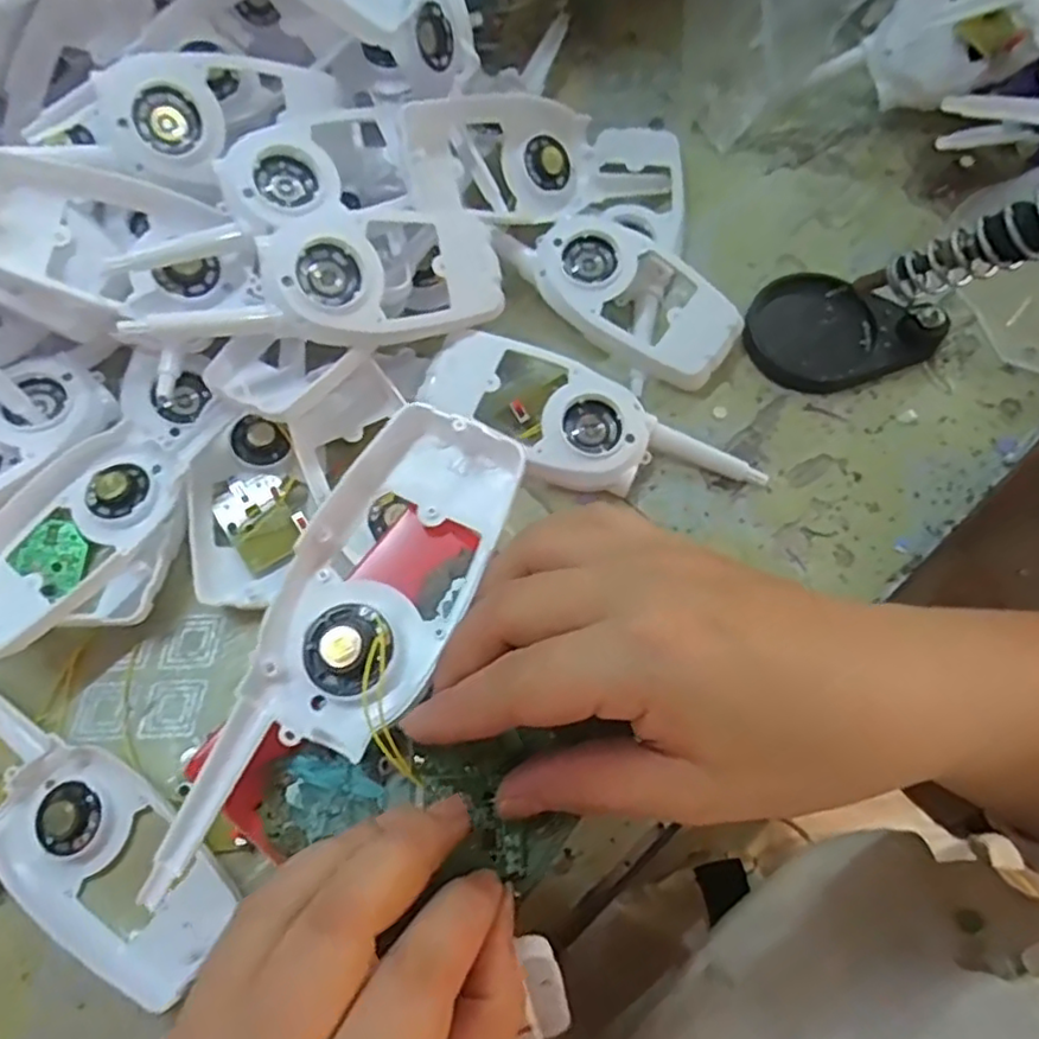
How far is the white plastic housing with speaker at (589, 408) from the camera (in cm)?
34.5
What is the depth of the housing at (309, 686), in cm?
22.7
